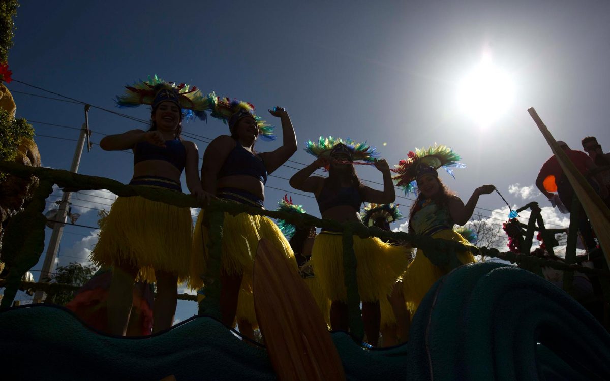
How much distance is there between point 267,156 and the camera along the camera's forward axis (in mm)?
2803

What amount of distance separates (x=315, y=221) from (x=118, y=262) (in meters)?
1.04

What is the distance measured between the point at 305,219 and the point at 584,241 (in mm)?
3738

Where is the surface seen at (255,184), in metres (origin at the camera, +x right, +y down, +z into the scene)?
(-0.33, -0.04, 2.48)

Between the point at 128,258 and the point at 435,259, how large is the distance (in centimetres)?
165

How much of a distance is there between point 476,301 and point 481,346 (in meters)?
0.12

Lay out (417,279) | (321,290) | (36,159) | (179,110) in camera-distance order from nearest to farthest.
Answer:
1. (179,110)
2. (417,279)
3. (321,290)
4. (36,159)

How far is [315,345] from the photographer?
116 centimetres

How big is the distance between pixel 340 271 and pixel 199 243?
1.04m

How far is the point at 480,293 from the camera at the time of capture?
41.7 inches

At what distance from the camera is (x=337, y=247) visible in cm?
277

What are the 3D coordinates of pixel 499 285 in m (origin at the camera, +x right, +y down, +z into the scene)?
(0.59, 0.29, 1.11)

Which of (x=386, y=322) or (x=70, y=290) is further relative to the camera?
(x=386, y=322)

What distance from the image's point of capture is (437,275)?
297 cm

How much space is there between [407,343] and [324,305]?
3012mm

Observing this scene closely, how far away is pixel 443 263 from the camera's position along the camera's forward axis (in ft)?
6.79

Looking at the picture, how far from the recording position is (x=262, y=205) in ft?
8.27

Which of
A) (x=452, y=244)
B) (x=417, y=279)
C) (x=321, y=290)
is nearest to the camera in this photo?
(x=452, y=244)

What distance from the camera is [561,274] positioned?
4059 millimetres

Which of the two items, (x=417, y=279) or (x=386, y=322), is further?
(x=386, y=322)

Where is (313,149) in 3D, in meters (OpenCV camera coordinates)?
(0.09, -0.43, 3.77)

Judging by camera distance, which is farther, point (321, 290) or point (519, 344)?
point (321, 290)

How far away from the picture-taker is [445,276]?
3.85 feet
